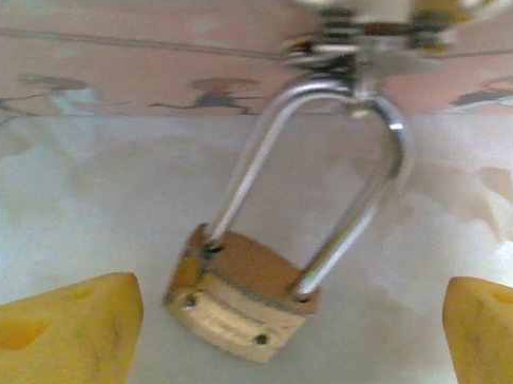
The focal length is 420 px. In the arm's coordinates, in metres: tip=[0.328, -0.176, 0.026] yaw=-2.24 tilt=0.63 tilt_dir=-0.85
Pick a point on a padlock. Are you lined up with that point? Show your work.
Padlock: at (239, 300)
Where the gripper would land if it went straight down: (293, 296)
Error right in the image ≈ -0.012 m
Error up in the image ≈ 0.001 m
Image right, in the arm's axes = (cos(yaw), sin(yaw)) = (cos(-2.24), sin(-2.24)) = (-0.620, -0.784)
Image up, in the arm's axes = (-sin(yaw), cos(yaw)) = (0.784, -0.620)
Move = error right × image right + error up × image up = -0.012 × (-0.620, -0.784) + 0.001 × (0.784, -0.620) = (0.008, 0.009) m
Target = tip + move = (0.328, -0.176) + (0.008, 0.009) = (0.336, -0.167) m
Length of the move = √(0.008² + 0.009²) = 0.012 m
Lined up (within 0.02 m)? 0.012 < 0.02, so yes
